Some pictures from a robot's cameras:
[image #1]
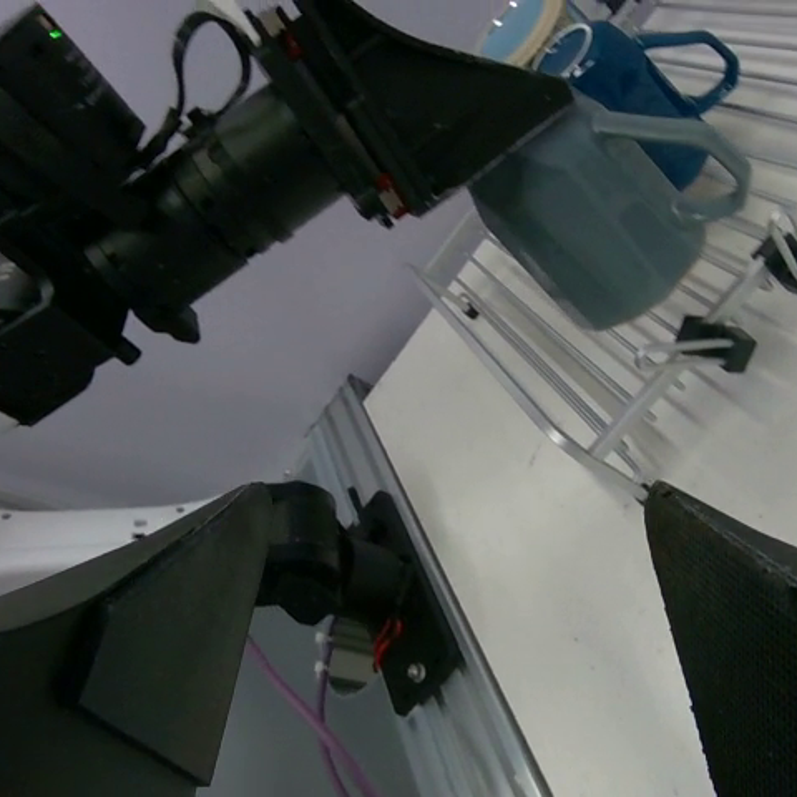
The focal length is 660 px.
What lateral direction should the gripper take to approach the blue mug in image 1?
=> right
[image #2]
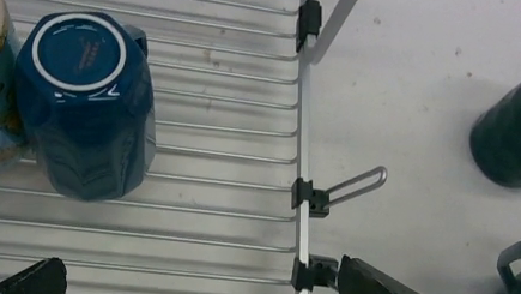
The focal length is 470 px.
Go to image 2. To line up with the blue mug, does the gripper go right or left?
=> left
